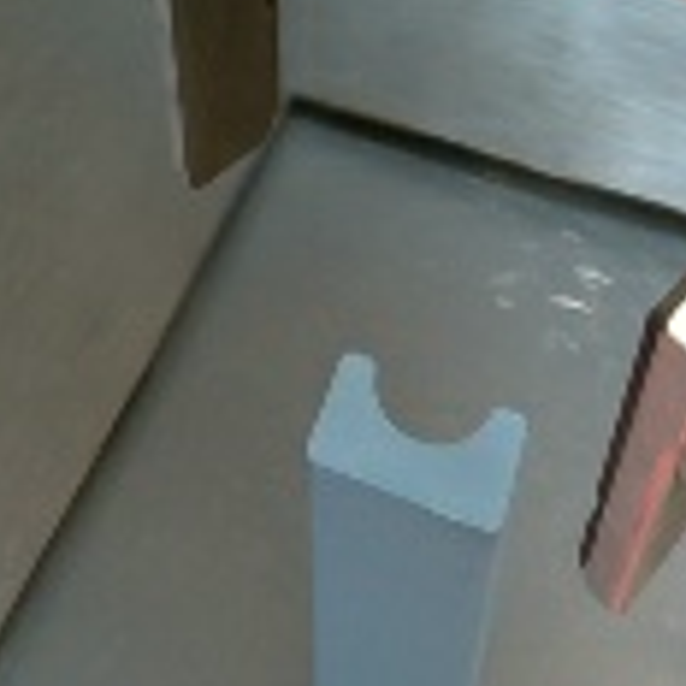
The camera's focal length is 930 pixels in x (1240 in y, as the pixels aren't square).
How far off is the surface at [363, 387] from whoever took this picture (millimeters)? Maybe 186mm.
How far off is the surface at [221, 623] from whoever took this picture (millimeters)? Maybe 272mm.
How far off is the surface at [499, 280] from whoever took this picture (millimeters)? Maybe 353mm.
